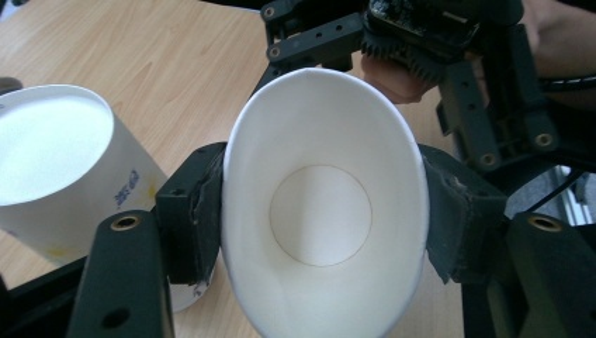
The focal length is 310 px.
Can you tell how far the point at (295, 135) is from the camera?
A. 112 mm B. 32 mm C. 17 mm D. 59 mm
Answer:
A
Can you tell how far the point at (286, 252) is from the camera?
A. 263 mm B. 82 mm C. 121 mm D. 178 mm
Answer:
C
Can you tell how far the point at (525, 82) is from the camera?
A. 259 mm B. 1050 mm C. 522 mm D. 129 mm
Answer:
D
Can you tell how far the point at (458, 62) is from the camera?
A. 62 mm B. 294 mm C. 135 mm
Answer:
C
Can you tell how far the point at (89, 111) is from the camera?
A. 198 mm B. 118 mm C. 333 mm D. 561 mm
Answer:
B
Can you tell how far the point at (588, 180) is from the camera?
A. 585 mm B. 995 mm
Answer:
B
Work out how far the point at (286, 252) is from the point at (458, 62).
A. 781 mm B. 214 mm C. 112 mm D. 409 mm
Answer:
C
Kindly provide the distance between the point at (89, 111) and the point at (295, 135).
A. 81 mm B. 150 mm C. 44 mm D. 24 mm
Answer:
A
